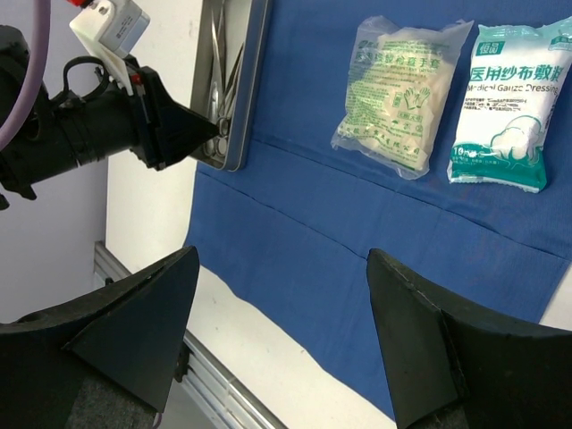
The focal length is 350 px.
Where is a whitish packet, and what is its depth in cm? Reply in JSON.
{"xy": [398, 89], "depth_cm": 25.7}
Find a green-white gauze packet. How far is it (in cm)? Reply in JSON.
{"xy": [505, 107], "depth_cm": 21.6}
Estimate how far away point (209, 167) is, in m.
0.467
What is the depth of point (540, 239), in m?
0.229
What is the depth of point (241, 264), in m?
0.442
